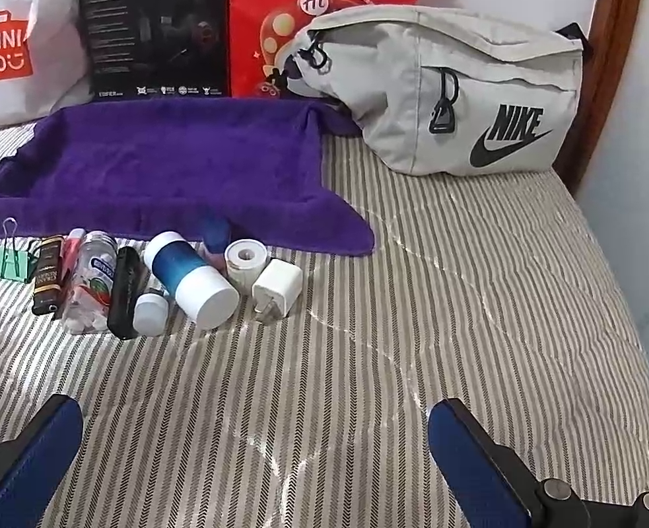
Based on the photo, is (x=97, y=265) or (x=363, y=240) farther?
(x=363, y=240)

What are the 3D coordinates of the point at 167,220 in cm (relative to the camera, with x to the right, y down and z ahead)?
(-12.6, -3.6, 31.1)

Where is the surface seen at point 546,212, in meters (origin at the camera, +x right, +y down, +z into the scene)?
(0.268, -0.062, 0.432)

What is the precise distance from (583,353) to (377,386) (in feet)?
0.65

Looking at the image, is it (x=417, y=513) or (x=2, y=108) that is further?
(x=2, y=108)

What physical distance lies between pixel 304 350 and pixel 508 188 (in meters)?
0.34

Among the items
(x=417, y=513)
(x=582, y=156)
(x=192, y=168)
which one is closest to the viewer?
(x=417, y=513)

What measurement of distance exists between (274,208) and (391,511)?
0.23 metres

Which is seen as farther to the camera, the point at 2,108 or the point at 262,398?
the point at 2,108

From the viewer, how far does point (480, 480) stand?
0.08 m

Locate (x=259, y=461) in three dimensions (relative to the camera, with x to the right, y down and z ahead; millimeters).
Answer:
(-34, 113, 211)

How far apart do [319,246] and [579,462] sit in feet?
0.88

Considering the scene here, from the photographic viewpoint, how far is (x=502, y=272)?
0.35 metres

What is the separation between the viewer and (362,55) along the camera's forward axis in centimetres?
38.7

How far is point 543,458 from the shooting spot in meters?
0.23

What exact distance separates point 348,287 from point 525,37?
1.295ft

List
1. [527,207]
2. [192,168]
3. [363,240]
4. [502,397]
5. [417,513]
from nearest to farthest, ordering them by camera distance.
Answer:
[417,513] → [502,397] → [363,240] → [192,168] → [527,207]

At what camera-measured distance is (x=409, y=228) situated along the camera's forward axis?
37.1 cm

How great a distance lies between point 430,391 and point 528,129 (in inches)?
13.21

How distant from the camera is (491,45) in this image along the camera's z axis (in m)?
0.39

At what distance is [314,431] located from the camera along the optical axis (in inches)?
9.00

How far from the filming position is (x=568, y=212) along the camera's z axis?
1.454 ft

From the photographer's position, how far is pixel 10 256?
0.27 meters
